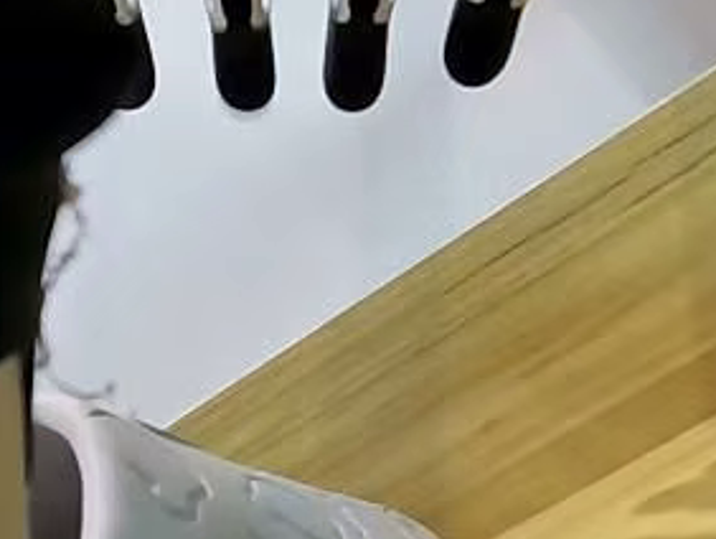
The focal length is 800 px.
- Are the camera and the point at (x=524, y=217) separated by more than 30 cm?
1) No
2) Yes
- 1
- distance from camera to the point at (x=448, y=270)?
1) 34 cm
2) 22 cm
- 2
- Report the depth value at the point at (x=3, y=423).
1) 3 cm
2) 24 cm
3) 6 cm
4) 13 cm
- 3
